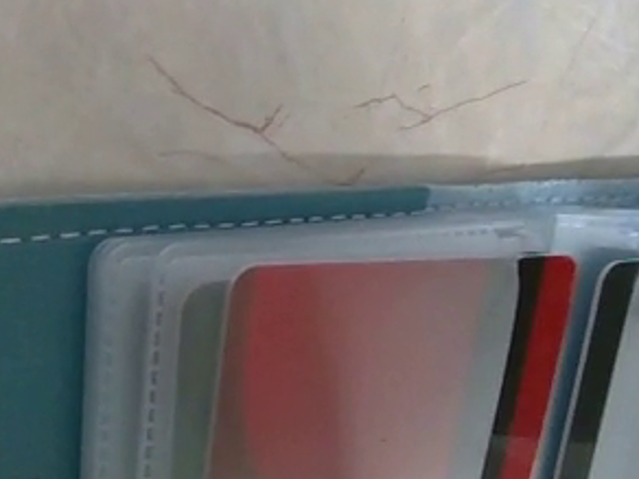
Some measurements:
- From where this photo was taken, how far away is the point at <263, 134>? Reply in plain English.
- The point at <263, 134> is at a depth of 99 mm.
- Let me know the depth of the point at <114, 294>. Reply in plain English.
- The distance between the lens and the point at <114, 294> is 88 mm.
- I want to know how far the point at <47, 197> is from the camera. Reply in plain English.
- The point at <47, 197> lies at roughly 85 mm from the camera.
- Please tell me the depth of the point at <344, 337> as seen from the camera. Reply in plain English.
- The range from the camera to the point at <344, 337> is 106 mm.
